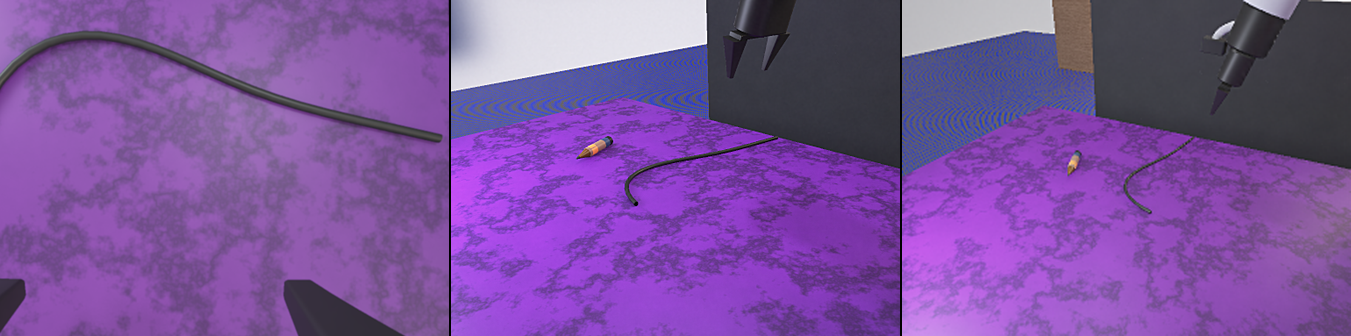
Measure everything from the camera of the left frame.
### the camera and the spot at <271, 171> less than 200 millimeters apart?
No.

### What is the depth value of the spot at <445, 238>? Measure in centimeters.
I'd say 25 centimeters.

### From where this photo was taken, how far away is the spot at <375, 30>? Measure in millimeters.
Roughly 265 millimeters from the viewpoint.

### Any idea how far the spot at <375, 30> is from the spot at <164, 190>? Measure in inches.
Close to 8 inches.

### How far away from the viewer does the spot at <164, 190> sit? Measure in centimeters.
Approximately 25 centimeters.

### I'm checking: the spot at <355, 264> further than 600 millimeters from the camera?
No.

